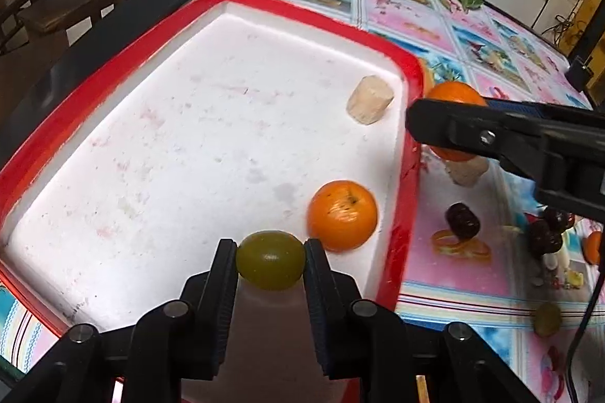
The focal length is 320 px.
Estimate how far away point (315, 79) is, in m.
0.25
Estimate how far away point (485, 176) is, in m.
0.22
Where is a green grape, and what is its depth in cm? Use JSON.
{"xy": [269, 257], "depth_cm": 11.1}
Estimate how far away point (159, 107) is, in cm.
20.8
